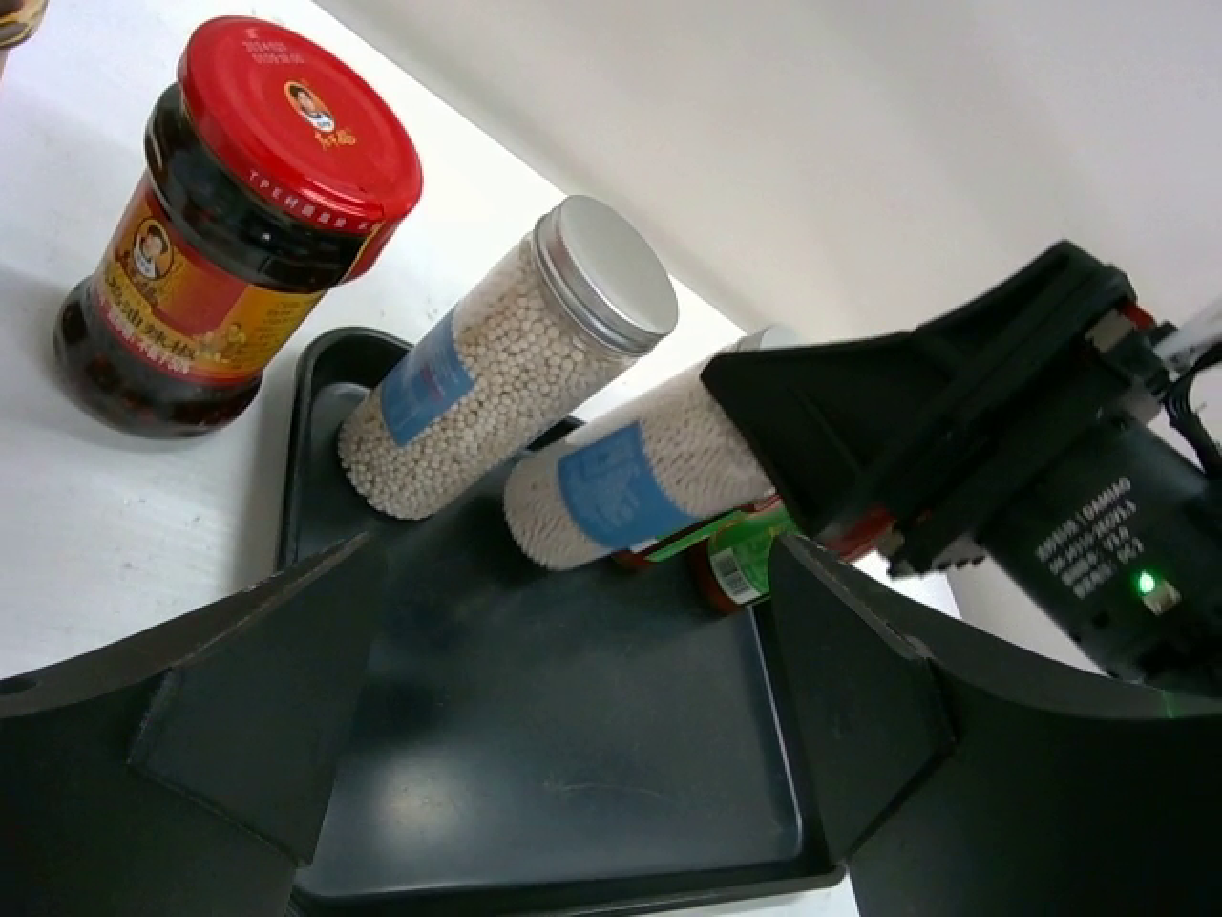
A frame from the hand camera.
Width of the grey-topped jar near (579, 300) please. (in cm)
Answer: Roughly 5.5 cm.
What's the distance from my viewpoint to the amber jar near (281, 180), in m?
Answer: Roughly 0.181 m.
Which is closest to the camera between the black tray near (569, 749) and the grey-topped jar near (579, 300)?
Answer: The grey-topped jar.
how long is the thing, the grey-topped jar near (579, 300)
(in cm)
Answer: Roughly 15.3 cm.
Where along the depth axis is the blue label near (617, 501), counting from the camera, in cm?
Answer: Roughly 31.1 cm.
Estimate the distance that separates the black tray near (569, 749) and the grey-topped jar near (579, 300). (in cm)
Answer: Roughly 20.5 cm.
